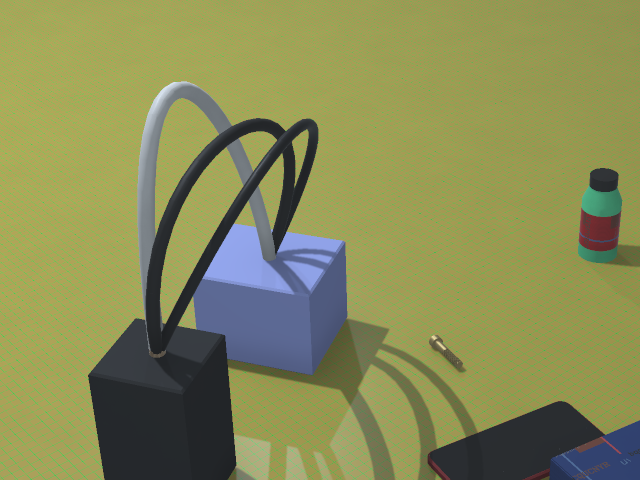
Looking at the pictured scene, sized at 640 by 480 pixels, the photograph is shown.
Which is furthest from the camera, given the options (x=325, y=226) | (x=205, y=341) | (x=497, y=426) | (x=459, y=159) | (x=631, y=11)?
(x=631, y=11)

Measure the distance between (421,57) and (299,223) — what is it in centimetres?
50.6

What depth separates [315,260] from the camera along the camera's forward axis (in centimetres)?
125.8

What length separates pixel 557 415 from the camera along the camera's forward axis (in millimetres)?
1180

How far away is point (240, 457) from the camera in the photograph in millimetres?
1157

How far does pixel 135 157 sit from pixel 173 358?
0.665 meters

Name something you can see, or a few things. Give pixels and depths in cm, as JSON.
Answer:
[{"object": "bolt", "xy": [445, 351], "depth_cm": 126.8}, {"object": "phone", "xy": [515, 446], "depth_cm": 114.5}]

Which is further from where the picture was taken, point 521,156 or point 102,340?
point 521,156

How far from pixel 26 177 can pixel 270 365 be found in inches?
20.65

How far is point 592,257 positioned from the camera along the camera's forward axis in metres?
1.412

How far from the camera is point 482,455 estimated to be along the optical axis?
1136 millimetres

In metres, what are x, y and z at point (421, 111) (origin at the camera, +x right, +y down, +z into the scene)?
(0.138, -0.174, 1.754)

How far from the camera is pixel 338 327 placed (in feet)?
4.307

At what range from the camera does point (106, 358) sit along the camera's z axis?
104.6 centimetres

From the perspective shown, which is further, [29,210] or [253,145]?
[253,145]

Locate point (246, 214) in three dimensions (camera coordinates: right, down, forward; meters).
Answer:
(-0.087, -0.030, 1.530)

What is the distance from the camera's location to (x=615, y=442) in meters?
1.122

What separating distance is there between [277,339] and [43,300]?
0.293 metres
